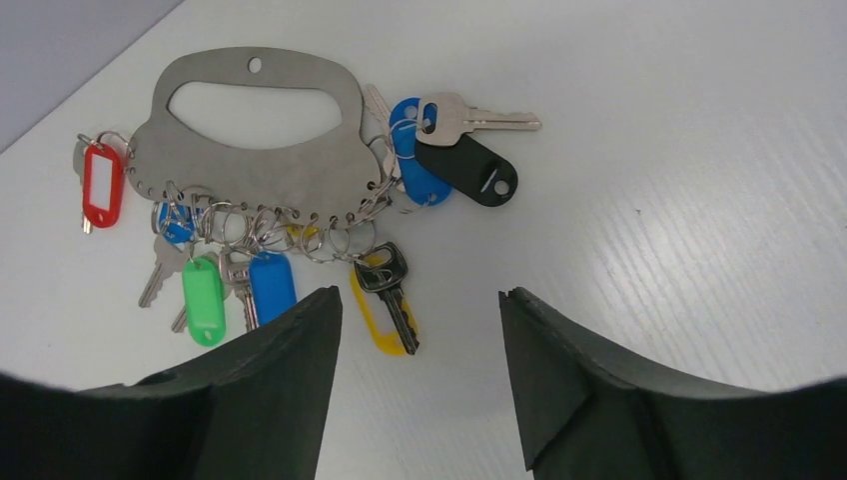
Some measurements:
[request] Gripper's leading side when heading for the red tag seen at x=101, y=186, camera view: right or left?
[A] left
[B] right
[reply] A
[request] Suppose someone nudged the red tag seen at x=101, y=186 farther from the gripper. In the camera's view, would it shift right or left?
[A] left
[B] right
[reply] A
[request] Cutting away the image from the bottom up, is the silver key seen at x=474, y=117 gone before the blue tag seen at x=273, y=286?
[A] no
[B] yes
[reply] A
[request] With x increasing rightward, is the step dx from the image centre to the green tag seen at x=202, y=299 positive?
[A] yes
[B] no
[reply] B
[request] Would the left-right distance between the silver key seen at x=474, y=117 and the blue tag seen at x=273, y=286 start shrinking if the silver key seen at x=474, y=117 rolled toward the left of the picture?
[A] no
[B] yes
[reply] B
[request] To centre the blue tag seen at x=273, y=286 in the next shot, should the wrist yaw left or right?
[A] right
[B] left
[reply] B
